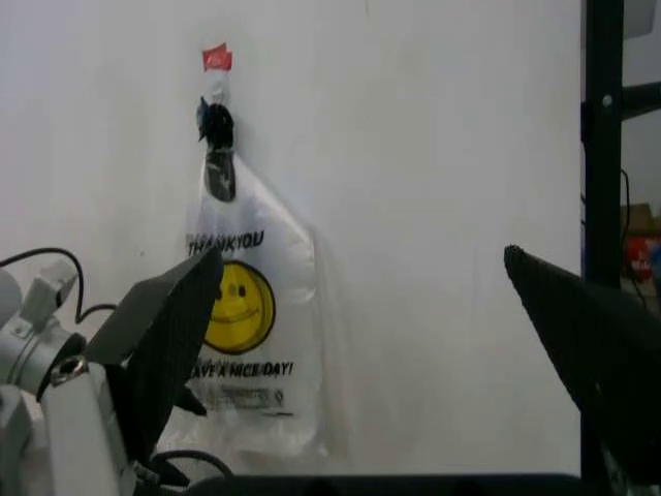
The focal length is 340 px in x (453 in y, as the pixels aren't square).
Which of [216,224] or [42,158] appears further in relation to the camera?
[42,158]

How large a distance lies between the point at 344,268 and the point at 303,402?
16.9 centimetres

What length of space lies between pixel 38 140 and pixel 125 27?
0.33m

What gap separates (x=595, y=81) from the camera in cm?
39.6

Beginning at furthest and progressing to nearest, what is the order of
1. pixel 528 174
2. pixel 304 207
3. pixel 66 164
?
pixel 66 164
pixel 304 207
pixel 528 174

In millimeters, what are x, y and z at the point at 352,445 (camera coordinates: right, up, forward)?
(42, -242, 553)

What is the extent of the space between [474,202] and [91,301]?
80.6 cm

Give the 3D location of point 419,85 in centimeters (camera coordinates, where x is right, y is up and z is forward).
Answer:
(12.6, 17.0, 45.8)

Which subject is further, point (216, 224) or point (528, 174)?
point (216, 224)

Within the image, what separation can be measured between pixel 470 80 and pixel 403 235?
0.580ft

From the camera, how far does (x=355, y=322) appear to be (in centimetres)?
52.8

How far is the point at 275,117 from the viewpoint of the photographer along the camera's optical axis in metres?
0.54

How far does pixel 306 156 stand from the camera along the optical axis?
0.53 meters

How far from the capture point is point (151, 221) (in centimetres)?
66.1

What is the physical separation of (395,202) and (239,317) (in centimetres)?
28.8

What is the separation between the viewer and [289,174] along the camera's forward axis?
0.54 meters

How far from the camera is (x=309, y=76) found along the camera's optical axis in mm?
512

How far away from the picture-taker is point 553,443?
0.45 m

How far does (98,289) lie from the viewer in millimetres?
741

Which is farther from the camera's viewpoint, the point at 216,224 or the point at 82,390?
the point at 216,224

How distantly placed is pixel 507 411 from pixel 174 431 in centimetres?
53.7

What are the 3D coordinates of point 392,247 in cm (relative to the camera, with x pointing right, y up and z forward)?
(9.6, 0.4, 49.5)

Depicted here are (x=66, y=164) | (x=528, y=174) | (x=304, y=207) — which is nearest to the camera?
(x=528, y=174)
